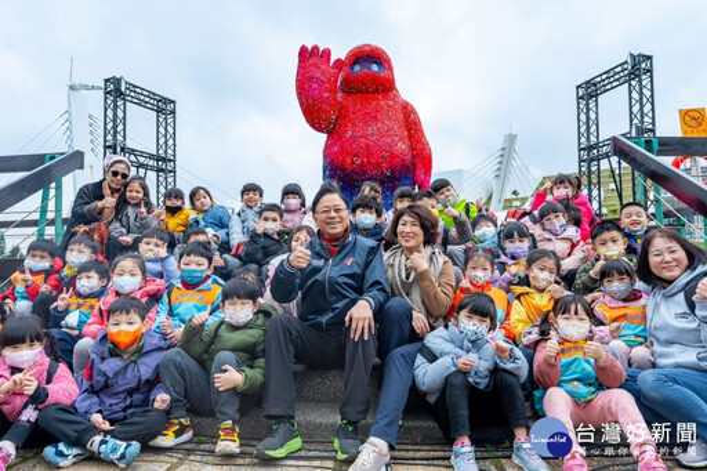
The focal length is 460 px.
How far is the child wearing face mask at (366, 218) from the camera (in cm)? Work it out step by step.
Opposite edges: (365, 195), (369, 238)
True size: about 31.8 cm
Size in pixels = sqrt((369 - 365)^2 + (238 - 195)^2) = 43 px
Distance = focal length * true size / size in pixels = 460 * 31.8 / 43 = 340.2 cm
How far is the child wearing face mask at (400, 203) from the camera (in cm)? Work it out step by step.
Opposite edges: (403, 186), (388, 225)
True size: about 36.3 cm
Size in pixels = sqrt((403 - 388)^2 + (225 - 186)^2) = 42 px
Distance = focal length * true size / size in pixels = 460 * 36.3 / 42 = 397.6 cm
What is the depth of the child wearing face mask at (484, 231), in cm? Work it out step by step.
Opposite edges: (479, 214), (496, 254)
True size: about 36.0 cm
Size in pixels = sqrt((496 - 479)^2 + (254 - 214)^2) = 43 px
Distance = focal length * true size / size in pixels = 460 * 36.0 / 43 = 385.1 cm
